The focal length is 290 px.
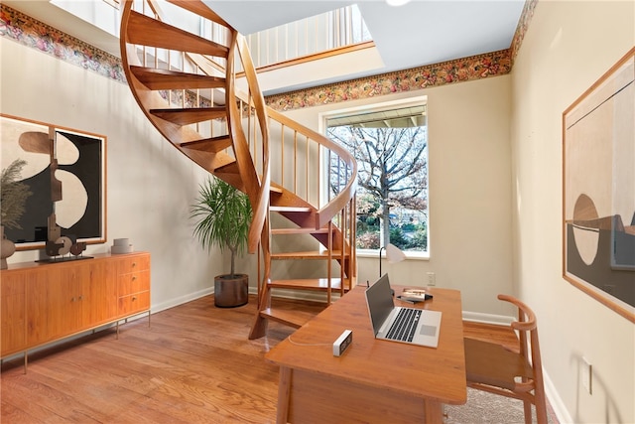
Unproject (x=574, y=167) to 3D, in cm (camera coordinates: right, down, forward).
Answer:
(126, -22, 141)

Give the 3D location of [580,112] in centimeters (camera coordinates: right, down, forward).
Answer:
(123, -46, 134)

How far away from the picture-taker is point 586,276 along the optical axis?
4.26ft

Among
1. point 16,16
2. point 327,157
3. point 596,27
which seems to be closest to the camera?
point 596,27

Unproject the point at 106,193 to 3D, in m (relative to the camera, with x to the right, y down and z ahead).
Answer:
(-2.12, -0.19, 2.89)

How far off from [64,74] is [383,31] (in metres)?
2.90

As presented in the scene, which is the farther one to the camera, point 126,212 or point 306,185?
point 306,185

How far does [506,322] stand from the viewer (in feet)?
9.56

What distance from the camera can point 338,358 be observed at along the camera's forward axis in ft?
3.13

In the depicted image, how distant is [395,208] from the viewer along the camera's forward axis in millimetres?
3516

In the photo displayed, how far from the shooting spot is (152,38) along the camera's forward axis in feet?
7.43

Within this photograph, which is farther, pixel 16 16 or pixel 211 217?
pixel 211 217

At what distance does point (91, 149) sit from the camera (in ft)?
9.11

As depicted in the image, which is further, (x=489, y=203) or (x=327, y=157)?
(x=327, y=157)

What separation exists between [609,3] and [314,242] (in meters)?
3.15

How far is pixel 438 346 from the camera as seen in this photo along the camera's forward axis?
1.04 m

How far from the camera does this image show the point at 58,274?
223cm

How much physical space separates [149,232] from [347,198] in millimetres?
2401

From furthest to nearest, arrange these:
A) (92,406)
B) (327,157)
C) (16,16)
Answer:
1. (327,157)
2. (16,16)
3. (92,406)

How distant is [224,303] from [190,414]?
75.9 inches

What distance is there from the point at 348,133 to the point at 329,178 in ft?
2.06

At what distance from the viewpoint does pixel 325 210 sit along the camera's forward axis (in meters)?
2.31

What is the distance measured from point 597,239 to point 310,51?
3.74 m
